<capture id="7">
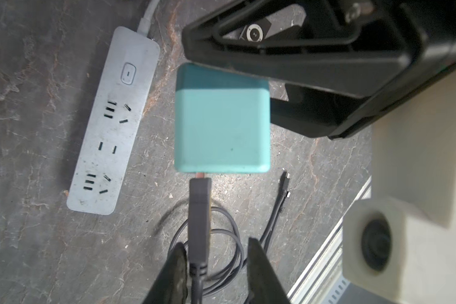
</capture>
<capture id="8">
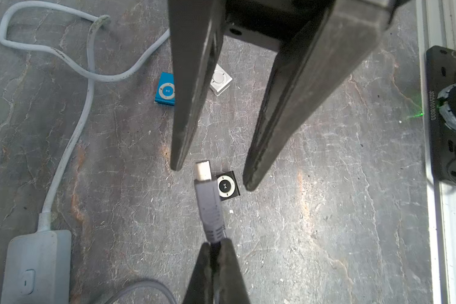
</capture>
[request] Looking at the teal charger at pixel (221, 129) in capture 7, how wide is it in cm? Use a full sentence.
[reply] The estimated width of the teal charger at pixel (221, 129) in capture 7 is 4.0cm.
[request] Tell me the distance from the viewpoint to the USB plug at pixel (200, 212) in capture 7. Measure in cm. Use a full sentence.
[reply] The z-distance from the camera to the USB plug at pixel (200, 212) in capture 7 is 8.8cm.
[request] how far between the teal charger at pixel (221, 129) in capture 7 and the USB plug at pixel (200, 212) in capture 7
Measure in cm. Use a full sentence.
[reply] The real-world distance between the teal charger at pixel (221, 129) in capture 7 and the USB plug at pixel (200, 212) in capture 7 is approximately 3.4cm.
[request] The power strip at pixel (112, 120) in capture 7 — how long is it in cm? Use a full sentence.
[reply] The real-world length of the power strip at pixel (112, 120) in capture 7 comes to approximately 17.4cm.
